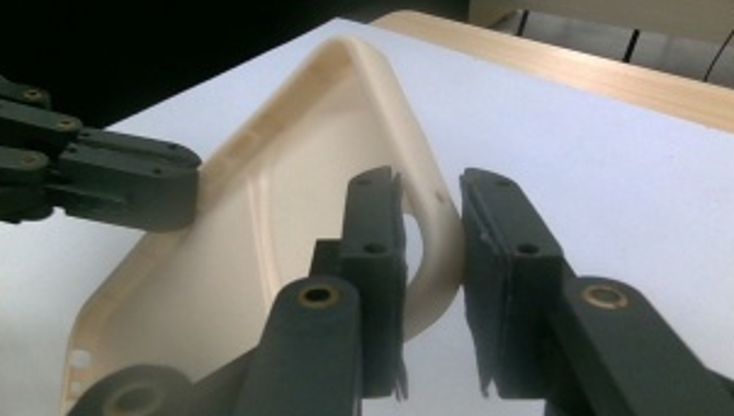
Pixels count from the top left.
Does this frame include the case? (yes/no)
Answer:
yes
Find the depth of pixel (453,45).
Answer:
about 56.0 cm
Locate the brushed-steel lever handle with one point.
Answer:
not visible
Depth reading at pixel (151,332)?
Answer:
about 21.9 cm
